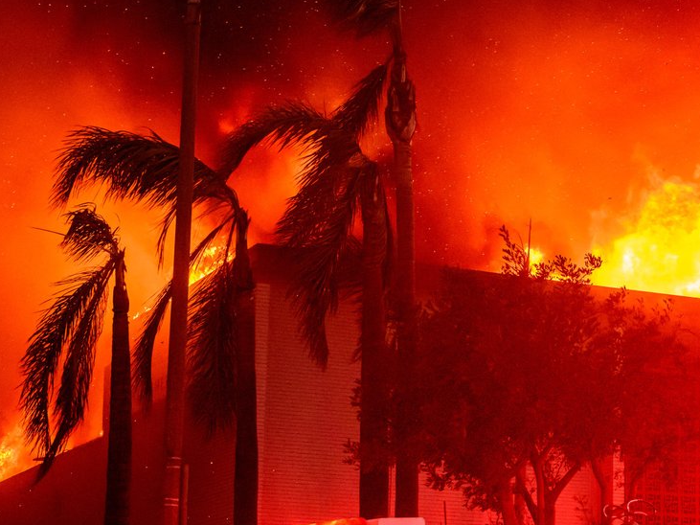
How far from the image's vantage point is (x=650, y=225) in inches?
1327

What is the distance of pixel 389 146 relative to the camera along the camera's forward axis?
26.1 meters

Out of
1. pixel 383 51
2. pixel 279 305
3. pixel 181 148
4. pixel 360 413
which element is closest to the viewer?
pixel 181 148

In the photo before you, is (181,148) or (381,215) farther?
(381,215)

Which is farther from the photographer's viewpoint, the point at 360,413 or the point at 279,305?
the point at 279,305

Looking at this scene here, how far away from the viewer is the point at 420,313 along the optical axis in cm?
2143

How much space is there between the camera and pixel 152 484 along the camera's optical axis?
1166 inches

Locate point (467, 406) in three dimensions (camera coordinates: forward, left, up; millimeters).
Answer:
(19612, -1504, -1846)

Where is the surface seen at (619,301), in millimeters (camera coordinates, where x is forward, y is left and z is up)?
(20790, -3669, -523)

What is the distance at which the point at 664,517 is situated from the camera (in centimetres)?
2901

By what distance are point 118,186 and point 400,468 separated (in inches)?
230

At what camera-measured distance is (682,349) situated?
2041 centimetres

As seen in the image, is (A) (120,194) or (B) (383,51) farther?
(B) (383,51)

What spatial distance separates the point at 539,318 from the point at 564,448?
1747mm

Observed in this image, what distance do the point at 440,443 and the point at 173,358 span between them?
4.23 meters

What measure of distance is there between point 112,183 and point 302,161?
2.73 meters

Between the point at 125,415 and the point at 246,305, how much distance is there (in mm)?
3242

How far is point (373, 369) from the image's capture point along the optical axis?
68.9 ft

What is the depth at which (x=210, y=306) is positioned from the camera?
23927 mm

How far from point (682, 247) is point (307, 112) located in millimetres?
13135

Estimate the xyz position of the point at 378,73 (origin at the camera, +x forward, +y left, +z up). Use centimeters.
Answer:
(2285, -43, 278)

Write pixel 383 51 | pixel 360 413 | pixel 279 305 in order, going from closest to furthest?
pixel 360 413, pixel 279 305, pixel 383 51

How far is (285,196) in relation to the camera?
36.2m
